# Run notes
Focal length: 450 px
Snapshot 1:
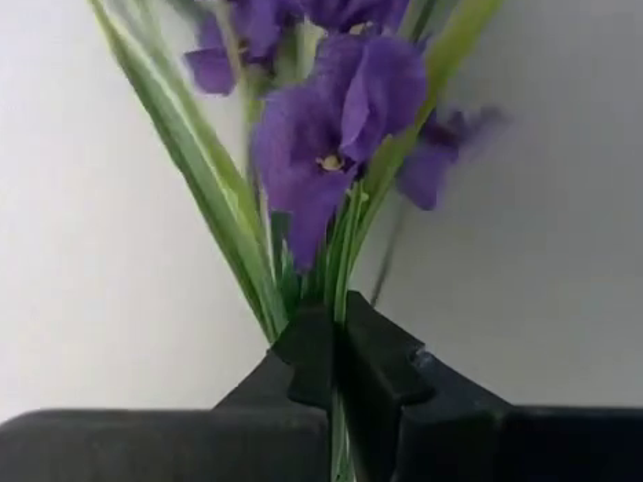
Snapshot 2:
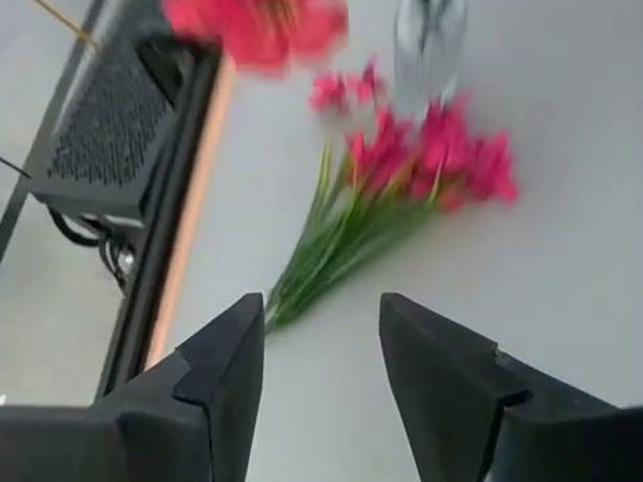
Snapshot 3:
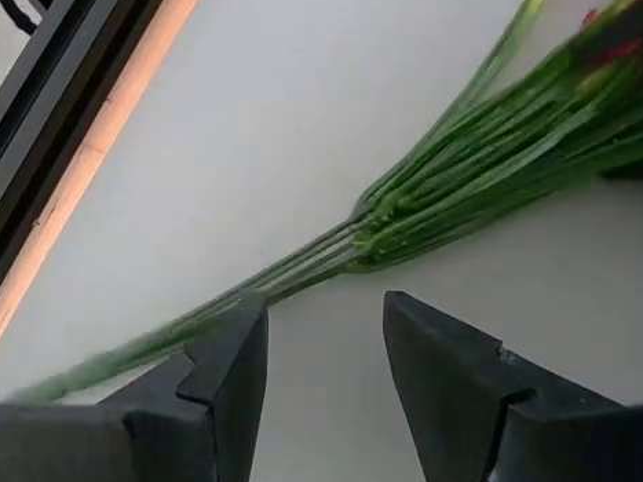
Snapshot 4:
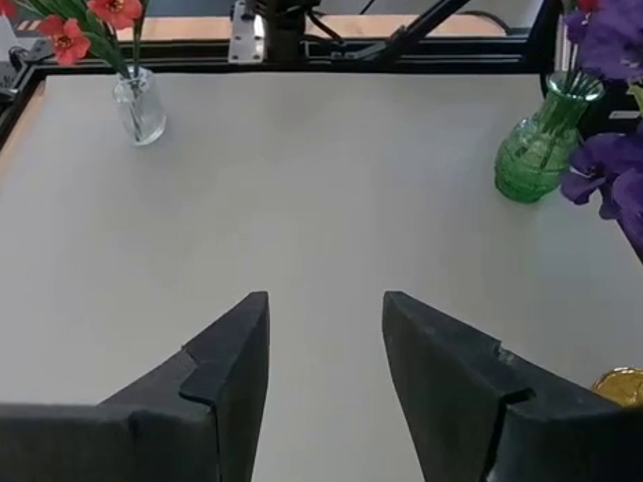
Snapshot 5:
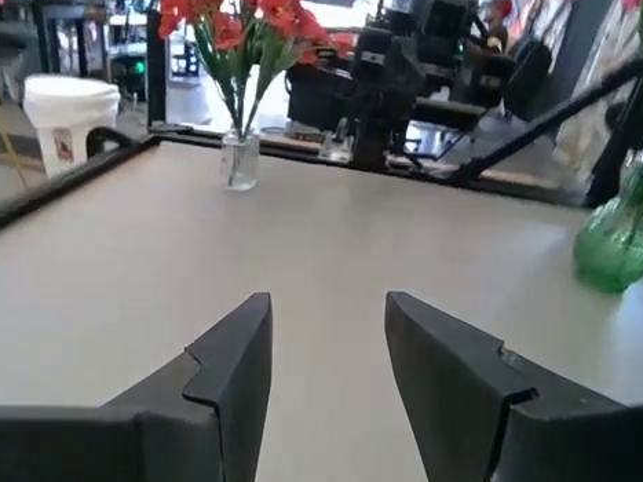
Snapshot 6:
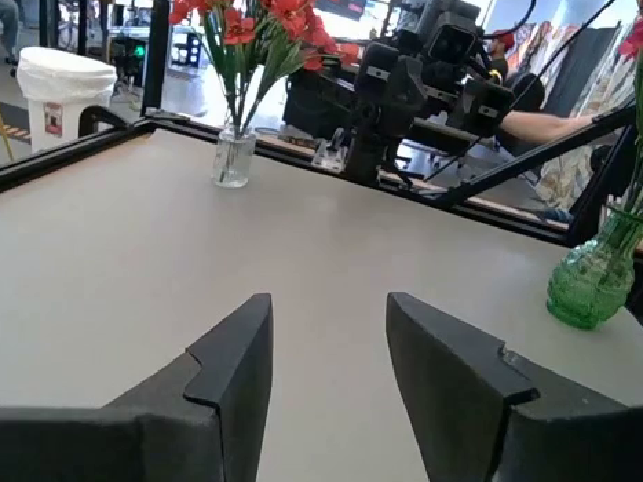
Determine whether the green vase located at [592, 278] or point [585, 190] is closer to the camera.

green vase located at [592, 278]

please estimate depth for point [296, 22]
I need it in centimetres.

43.8

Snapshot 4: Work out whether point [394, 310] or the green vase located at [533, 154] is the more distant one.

green vase located at [533, 154]

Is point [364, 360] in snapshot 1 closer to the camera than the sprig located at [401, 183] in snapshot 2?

Yes.

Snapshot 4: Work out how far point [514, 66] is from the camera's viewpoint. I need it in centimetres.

68.2

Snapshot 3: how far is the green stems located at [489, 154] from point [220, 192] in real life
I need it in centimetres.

8.1

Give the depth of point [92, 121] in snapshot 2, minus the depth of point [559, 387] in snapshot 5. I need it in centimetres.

75.5

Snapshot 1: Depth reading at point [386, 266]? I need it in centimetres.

14.1

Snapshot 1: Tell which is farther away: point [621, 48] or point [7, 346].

point [7, 346]

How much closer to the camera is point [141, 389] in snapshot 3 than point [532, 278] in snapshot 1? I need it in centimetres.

7.0

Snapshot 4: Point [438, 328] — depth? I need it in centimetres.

8.6

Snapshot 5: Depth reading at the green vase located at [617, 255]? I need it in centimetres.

48.1

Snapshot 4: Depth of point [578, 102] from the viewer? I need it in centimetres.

42.2

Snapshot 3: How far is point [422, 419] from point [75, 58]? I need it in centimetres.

13.5

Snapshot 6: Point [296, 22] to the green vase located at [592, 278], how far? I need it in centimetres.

40.4

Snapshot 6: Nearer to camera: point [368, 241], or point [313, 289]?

point [313, 289]

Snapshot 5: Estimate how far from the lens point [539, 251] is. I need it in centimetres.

56.8

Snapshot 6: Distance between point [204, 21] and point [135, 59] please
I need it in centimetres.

382.6

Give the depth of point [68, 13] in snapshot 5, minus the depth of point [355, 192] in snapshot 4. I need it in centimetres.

296.6

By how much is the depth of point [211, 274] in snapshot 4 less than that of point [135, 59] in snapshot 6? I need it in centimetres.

330.6

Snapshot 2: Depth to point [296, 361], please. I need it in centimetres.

28.1

